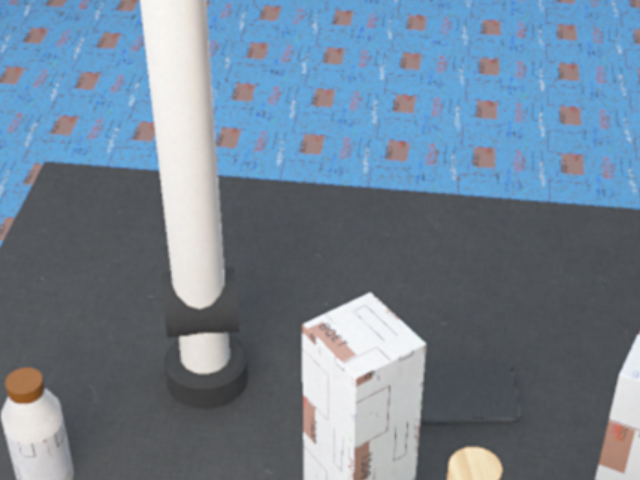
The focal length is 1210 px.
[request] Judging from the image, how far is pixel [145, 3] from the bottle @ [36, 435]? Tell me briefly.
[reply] That's roughly 385mm.
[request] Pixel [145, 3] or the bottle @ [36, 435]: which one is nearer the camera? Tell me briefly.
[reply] Pixel [145, 3] is closer.
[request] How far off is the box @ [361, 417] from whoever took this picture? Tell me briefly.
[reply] It's 906mm away.
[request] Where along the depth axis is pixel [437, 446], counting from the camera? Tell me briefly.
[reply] Close to 1097mm.
